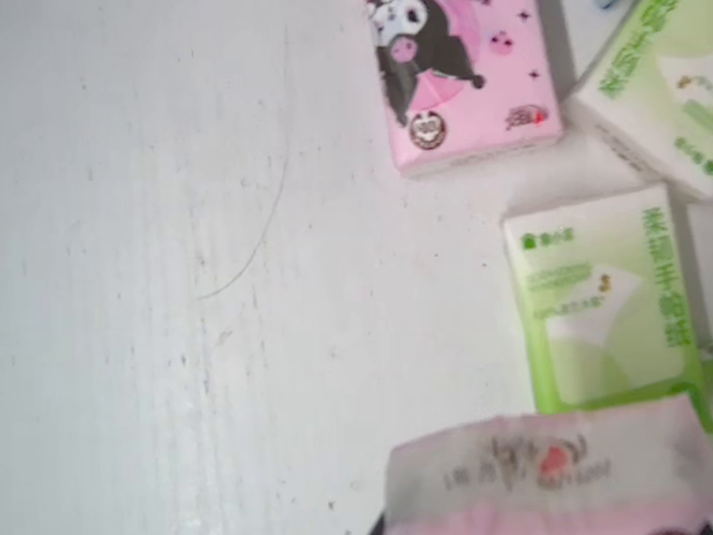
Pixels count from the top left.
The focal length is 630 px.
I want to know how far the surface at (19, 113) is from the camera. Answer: 0.23 m
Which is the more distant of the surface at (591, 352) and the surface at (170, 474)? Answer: The surface at (170, 474)
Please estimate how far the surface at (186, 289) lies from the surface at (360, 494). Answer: 0.08 m
